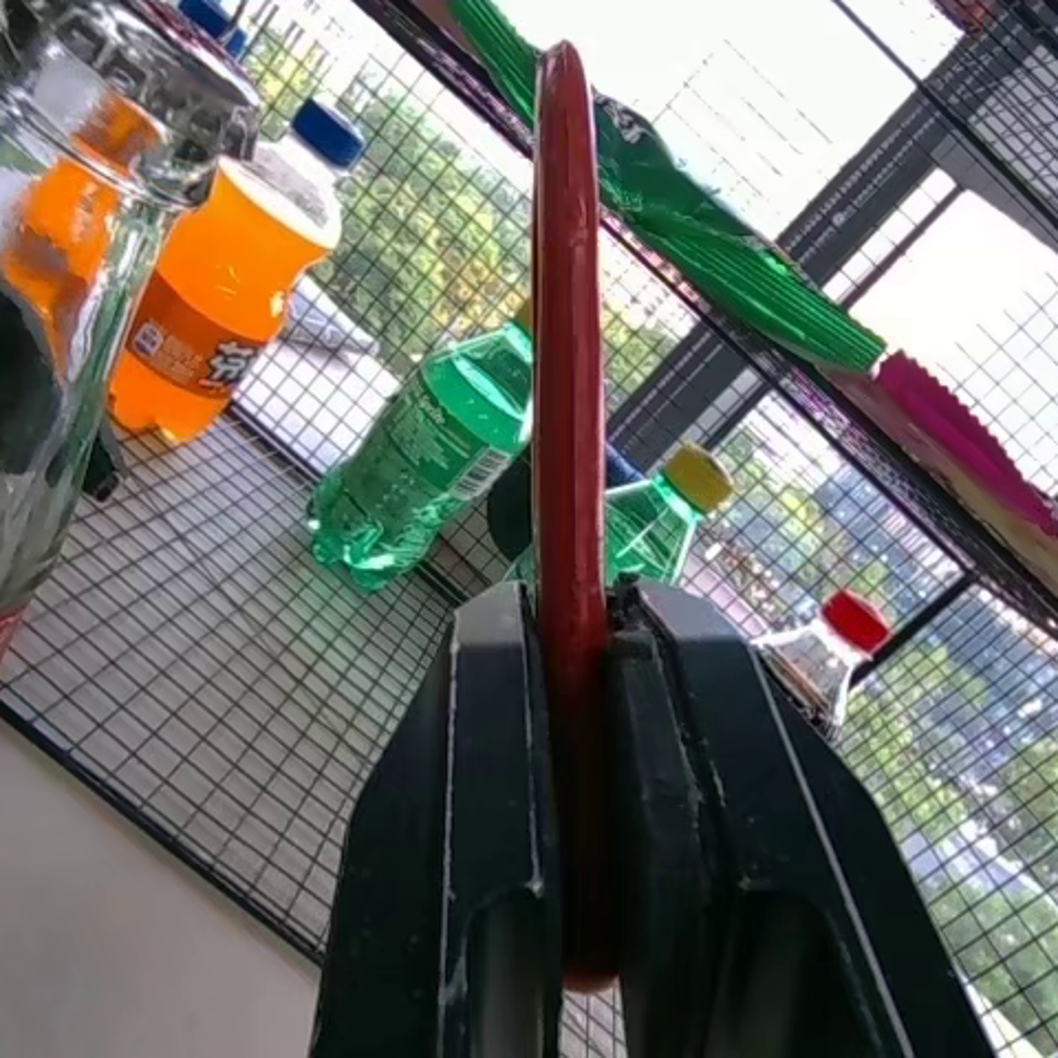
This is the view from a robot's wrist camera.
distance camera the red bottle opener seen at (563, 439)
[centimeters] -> ~8.2 centimeters
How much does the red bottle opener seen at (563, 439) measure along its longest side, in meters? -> ~0.092 meters
